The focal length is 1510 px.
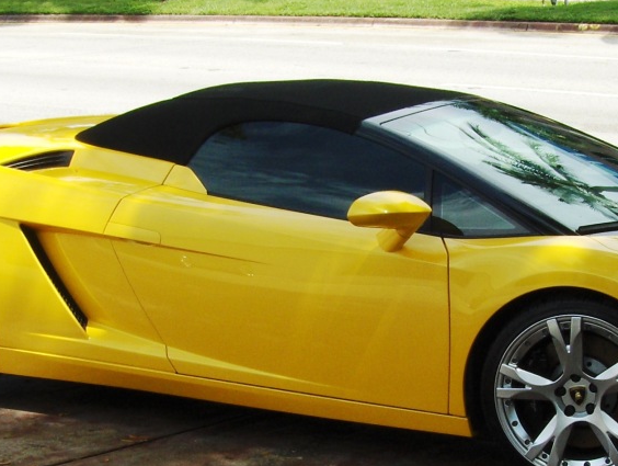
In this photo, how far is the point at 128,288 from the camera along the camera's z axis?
5594 mm

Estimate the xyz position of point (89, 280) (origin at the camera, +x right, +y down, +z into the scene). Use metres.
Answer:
(-0.82, 0.18, 5.68)

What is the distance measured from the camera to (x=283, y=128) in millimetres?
5567

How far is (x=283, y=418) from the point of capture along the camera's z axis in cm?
584

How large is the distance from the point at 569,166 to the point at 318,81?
1100 millimetres

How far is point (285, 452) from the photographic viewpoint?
17.7 ft

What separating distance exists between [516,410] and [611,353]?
1.24ft

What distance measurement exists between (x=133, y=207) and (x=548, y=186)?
4.98 feet

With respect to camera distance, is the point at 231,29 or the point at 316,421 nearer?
the point at 316,421

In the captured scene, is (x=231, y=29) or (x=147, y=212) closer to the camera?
(x=147, y=212)

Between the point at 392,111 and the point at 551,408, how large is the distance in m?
1.31

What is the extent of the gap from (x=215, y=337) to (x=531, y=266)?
1.23 metres

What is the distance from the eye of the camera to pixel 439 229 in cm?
513

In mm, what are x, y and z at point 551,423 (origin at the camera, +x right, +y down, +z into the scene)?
(796, 624, 4889)

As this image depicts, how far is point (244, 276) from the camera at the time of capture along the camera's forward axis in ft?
17.6

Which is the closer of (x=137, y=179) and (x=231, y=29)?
(x=137, y=179)

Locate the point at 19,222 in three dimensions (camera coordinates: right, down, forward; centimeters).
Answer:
(-109, -4, 577)

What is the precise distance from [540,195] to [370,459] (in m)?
1.11

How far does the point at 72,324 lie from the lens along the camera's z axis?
5.69m

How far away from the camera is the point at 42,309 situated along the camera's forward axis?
5.73m

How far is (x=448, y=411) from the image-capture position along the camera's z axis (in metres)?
5.04
